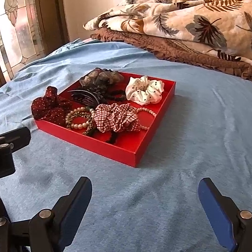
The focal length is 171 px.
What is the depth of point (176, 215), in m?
0.196
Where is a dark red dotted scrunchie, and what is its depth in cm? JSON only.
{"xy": [49, 107], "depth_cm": 30.4}
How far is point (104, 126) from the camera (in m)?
0.283
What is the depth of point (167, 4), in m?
0.516
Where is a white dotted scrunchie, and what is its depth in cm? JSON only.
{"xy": [144, 90], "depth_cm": 38.6}
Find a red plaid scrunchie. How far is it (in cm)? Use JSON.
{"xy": [117, 117], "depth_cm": 28.9}
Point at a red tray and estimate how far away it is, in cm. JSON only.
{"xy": [114, 149], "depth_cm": 24.5}
